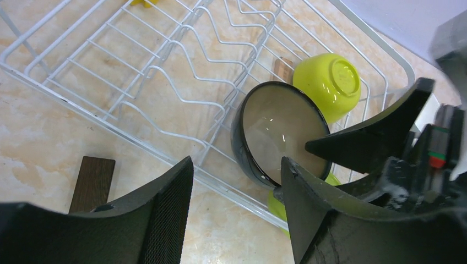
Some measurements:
(1) How far left or right should I steer the arm to line up with the bowl seen at (x=279, y=121)? No need to be exact.
Solution: Right: 2in.
(2) Tell me how much farther the gripper must advance to line up with the bowl seen at (x=279, y=121). No need to be exact.
Solution: 5in.
(3) Is the dish rack seen at (x=155, y=69) leftwards compared to the claw? (yes/no)
Solution: Yes.
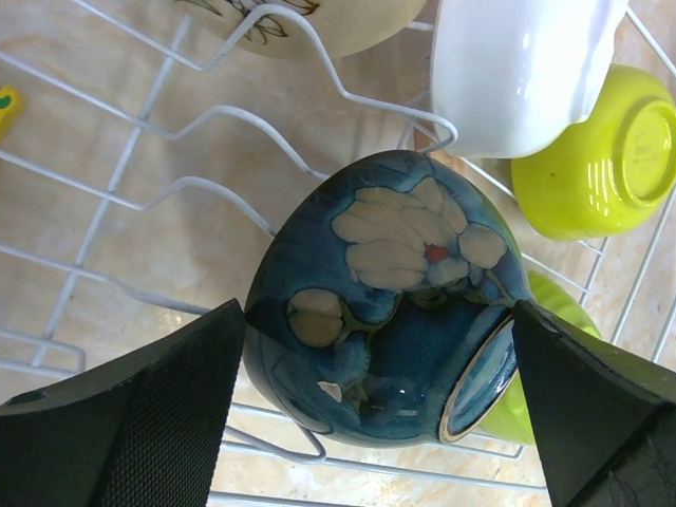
(4) How far left or right should I steer the arm to line up with the white bowl seen at (x=521, y=50)? No need to be exact.
Solution: Right: 2in.
(5) Tell me how much farther the gripper must advance to line up with the beige bowl seen at (x=356, y=23). No need to be exact.
Solution: 3in.
(6) Is the dish rack seen at (x=247, y=444) leftwards compared to the claw? (yes/no)
Solution: Yes.
